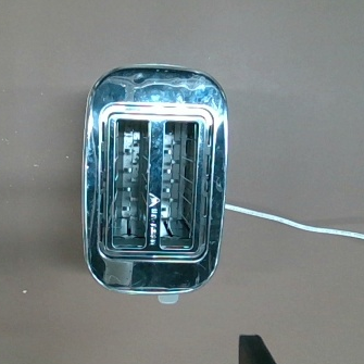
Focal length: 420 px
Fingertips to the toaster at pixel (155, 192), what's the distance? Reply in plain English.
That's about 0.293 m.
